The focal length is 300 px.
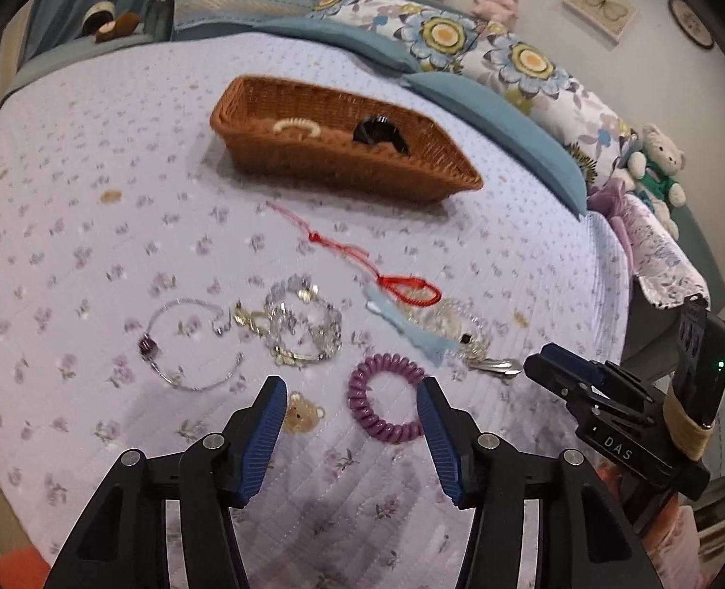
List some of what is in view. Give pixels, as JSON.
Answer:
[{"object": "bedspread", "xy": [94, 178]}]

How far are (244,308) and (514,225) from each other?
0.401 m

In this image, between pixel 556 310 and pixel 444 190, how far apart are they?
0.660 ft

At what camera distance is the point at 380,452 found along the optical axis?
14.4 cm

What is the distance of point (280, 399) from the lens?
108 mm

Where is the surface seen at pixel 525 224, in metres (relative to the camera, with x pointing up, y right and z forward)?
(0.135, 0.309, 0.496)

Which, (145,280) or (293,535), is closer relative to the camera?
(293,535)

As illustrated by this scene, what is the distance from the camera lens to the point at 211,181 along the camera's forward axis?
226 mm

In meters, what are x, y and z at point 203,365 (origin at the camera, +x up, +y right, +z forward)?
(-0.037, -0.084, 0.138)

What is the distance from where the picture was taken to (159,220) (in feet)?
0.587

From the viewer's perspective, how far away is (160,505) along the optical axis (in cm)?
5.2

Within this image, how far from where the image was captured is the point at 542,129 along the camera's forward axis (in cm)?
72.2

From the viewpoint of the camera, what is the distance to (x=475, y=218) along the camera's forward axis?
1.190 ft

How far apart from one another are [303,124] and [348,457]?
1.120 feet

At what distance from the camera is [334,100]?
1.114ft

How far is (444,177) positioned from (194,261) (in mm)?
233

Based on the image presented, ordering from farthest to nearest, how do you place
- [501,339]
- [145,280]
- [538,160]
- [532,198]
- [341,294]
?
[538,160]
[532,198]
[501,339]
[341,294]
[145,280]

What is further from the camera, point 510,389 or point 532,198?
point 532,198
